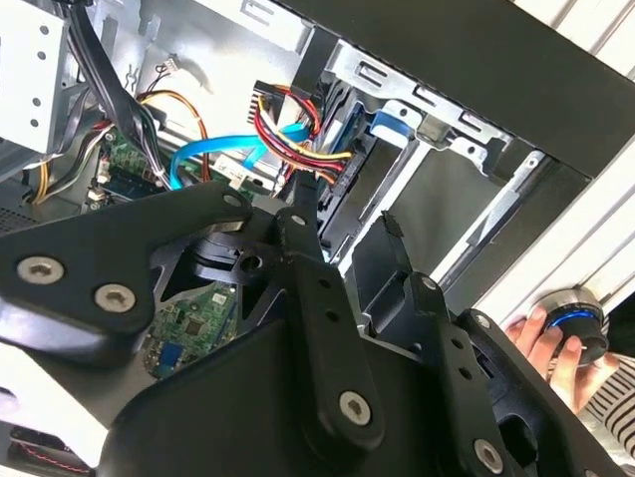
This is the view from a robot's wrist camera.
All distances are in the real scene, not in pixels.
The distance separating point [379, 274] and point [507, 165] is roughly 8 cm.
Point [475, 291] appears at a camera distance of 20 cm.
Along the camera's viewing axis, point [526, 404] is 9 cm out.
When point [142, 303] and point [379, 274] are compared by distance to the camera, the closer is point [142, 303].
